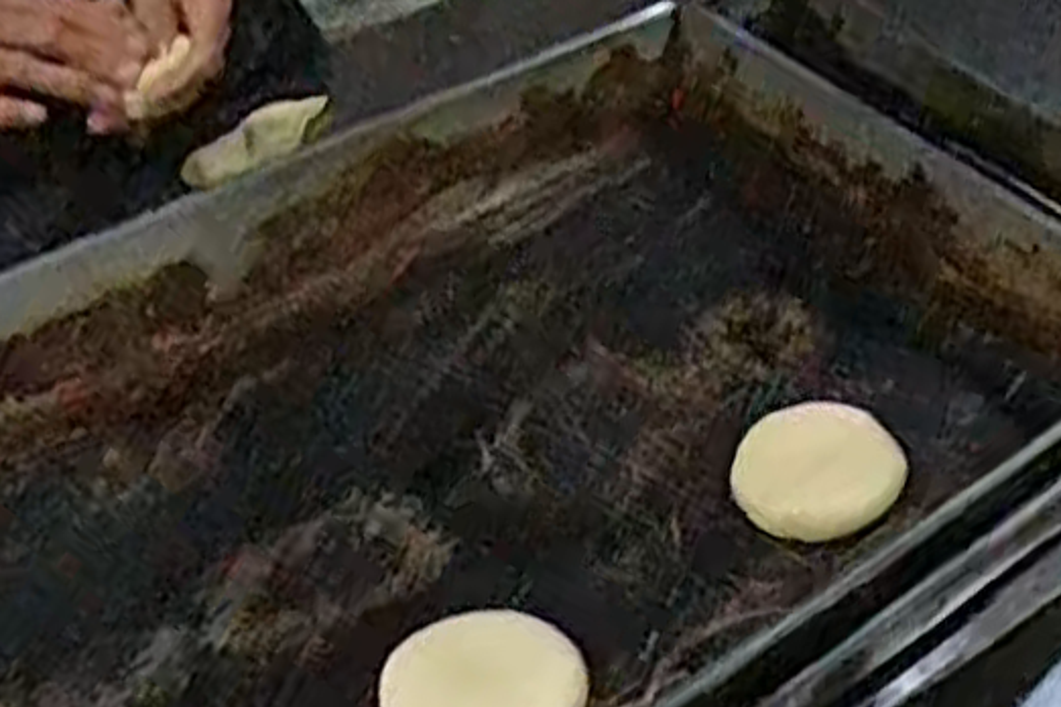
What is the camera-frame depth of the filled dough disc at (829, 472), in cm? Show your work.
Opposite edges: (729, 472), (908, 472)
Physical span across the view ≈ 7.4 cm
Span in pixels = 908 − 729 = 179 px
Focal length ≈ 1350 px
Distance from the camera = focal length × physical span ÷ span in pixels = 1350 × 7.4 ÷ 179 = 55.8 cm
